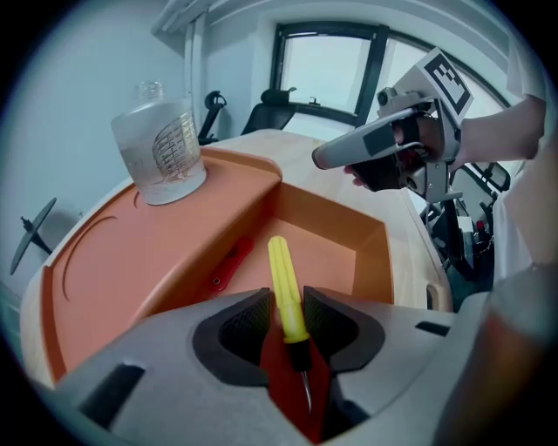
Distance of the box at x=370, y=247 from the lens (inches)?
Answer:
4.8 in
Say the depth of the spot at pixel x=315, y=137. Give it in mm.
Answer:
1152 mm
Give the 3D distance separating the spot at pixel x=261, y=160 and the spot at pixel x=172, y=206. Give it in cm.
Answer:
9.2 cm
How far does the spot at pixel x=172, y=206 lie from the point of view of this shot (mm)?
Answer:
86 mm
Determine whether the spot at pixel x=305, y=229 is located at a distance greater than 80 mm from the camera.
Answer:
yes
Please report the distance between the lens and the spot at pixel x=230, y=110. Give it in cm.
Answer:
106.1 cm
